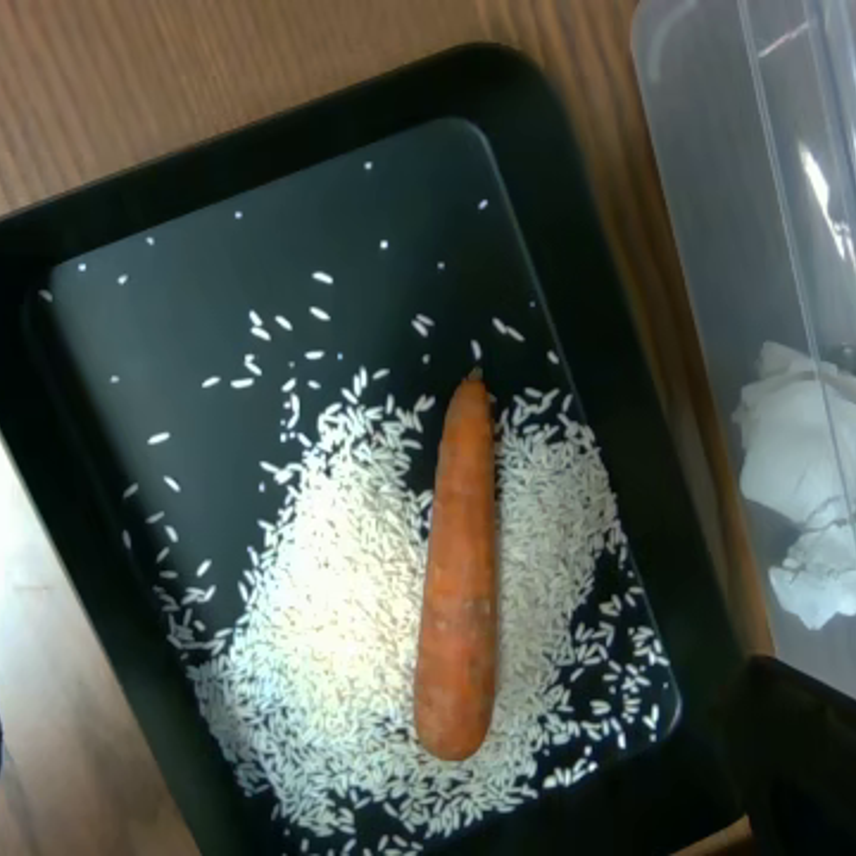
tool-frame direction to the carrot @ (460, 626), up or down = down
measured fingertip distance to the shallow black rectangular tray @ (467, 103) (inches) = 9
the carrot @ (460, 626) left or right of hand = right
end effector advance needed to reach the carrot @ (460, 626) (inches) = 5
